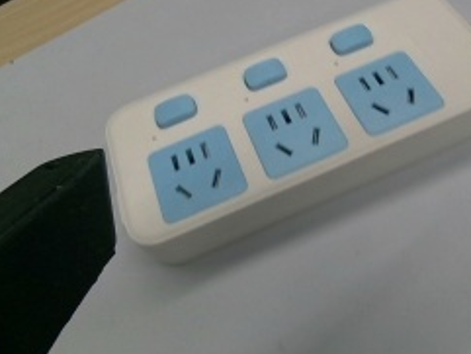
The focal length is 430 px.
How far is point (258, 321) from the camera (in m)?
0.164
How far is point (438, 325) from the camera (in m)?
0.154
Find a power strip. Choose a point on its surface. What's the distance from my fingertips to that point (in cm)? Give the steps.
Where the fingertips would meet: at (323, 186), depth ≈ 11.4 cm
Power strip: at (268, 133), depth ≈ 17.1 cm
Ahead = object depth - fingertip depth = 17.1 - 11.4 = 5.7 cm
Right of the fingertips ≈ -1.7 cm
Down from the fingertips ≈ -1.7 cm
Distance = √(ahead² + right² + down²) = √(5.7² + (-1.7)² + (-1.7)²) = 6.2 cm
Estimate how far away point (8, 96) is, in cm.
24.4
